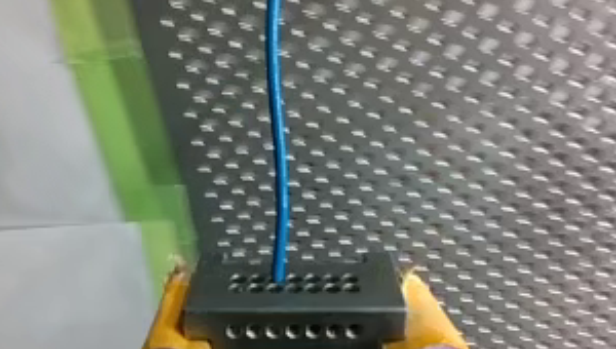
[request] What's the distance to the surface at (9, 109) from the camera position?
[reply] About 42.4 cm
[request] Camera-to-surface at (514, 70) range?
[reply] About 38.5 cm
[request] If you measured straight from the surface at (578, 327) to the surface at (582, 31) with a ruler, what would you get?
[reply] About 21.5 cm
